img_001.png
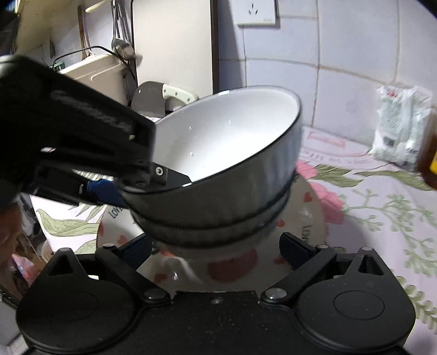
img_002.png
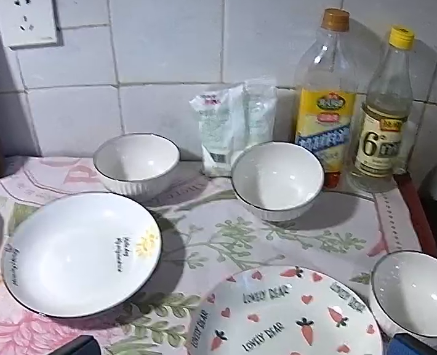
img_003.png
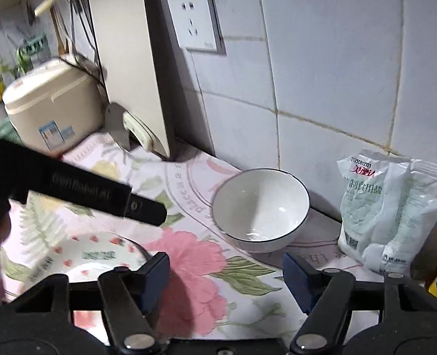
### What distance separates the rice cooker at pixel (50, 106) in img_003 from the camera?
58.8 centimetres.

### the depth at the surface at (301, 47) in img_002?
About 59.6 centimetres.

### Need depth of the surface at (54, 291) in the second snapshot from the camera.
It's 50.2 centimetres away.

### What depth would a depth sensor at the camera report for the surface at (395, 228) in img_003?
Its depth is about 25.0 centimetres.

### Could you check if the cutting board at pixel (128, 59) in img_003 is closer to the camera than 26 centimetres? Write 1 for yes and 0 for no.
0

